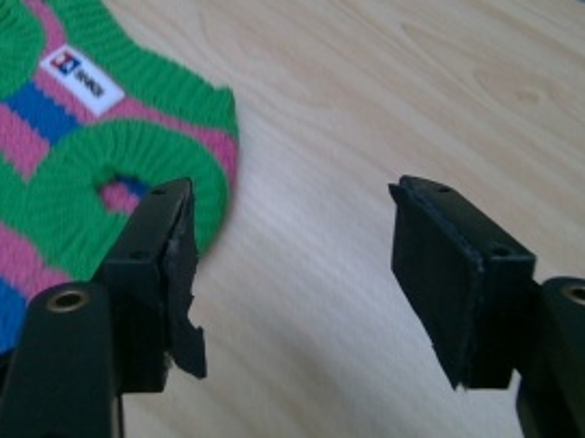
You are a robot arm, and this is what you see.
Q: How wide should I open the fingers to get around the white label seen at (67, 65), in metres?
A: 0.015m
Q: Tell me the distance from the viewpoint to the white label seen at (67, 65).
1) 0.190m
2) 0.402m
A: 1
